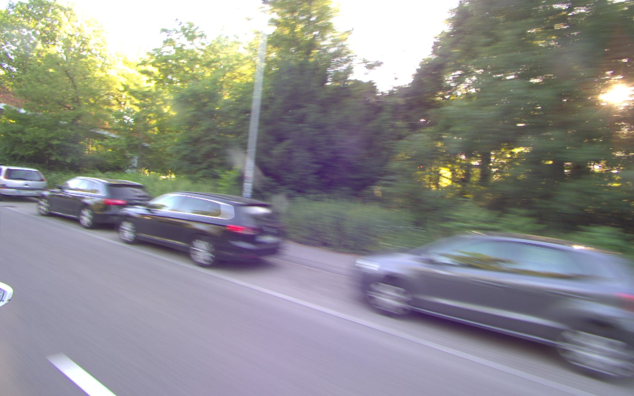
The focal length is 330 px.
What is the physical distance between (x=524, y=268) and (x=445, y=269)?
100cm

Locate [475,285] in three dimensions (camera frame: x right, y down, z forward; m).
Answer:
(2.09, 1.01, 4.35)

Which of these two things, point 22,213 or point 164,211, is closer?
point 164,211

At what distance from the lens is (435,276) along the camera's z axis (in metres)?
4.62

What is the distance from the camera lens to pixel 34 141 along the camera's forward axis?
2061 cm

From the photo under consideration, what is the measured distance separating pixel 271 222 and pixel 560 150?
825 cm

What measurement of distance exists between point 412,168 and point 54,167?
25.4 meters

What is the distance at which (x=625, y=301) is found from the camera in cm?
363

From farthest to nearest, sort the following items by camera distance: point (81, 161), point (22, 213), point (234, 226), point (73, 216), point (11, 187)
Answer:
point (81, 161) → point (11, 187) → point (22, 213) → point (73, 216) → point (234, 226)

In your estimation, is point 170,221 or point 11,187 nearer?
point 170,221

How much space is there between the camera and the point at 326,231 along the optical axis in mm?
10612

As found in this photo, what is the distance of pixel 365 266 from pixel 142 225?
18.1ft

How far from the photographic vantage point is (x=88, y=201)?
9.52m

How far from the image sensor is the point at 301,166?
464 inches

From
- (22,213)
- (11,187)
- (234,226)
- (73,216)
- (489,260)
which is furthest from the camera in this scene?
(11,187)

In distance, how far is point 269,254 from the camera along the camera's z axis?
22.2 ft

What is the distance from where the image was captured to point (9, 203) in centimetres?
1332

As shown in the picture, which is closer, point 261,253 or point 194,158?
point 261,253

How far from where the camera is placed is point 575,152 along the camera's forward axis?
30.1ft

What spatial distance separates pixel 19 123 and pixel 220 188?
18.8 m

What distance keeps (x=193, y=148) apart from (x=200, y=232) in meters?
11.0

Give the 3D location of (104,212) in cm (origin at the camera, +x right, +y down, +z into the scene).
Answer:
(-609, 14, 929)

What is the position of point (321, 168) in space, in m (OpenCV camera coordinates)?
(0.13, -1.47, 12.98)
